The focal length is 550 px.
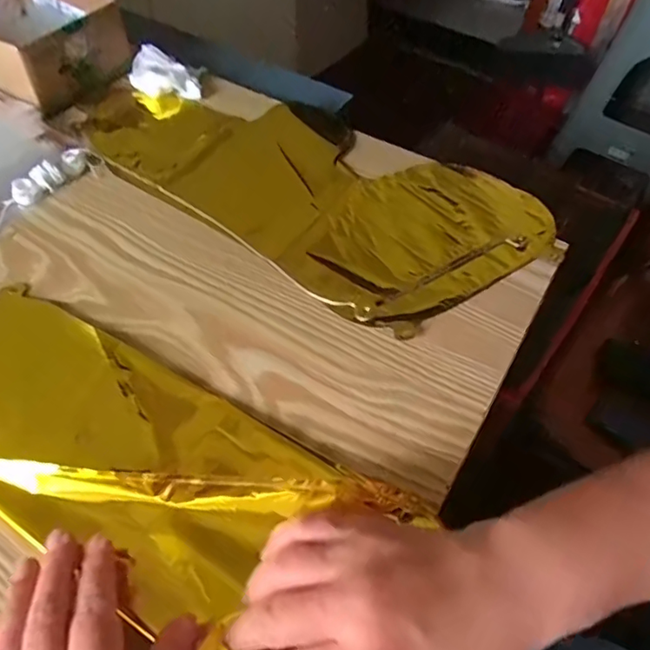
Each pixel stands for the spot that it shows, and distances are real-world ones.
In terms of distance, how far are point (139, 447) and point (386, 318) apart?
193mm

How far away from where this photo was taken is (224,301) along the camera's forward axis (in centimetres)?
41.7

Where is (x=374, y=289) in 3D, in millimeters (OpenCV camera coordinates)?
(39, -27, 423)

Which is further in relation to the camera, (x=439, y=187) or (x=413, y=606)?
(x=439, y=187)

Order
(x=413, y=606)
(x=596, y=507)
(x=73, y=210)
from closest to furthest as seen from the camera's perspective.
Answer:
(x=413, y=606) < (x=596, y=507) < (x=73, y=210)

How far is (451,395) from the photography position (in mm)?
372

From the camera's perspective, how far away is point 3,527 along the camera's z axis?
31.0 centimetres

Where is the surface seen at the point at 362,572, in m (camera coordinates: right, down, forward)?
(0.016, 0.105, 0.231)

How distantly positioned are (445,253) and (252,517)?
0.264 metres

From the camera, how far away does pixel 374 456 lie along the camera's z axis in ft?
1.127

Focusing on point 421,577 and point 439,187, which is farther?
point 439,187

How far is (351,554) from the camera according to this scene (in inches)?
9.52

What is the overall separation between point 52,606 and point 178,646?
6.1cm

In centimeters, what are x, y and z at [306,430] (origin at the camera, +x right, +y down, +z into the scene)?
(-1.2, 6.8, 35.1)

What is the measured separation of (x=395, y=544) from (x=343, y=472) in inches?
3.54

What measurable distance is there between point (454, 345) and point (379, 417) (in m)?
0.082

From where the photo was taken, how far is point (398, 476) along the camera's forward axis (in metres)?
0.335

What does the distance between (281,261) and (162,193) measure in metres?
0.137

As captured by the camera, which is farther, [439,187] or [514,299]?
[439,187]

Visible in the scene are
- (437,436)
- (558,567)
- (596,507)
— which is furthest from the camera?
(437,436)

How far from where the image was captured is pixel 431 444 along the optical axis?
0.350m

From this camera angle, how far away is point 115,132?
0.528 m

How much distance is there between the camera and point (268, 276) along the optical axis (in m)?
0.433
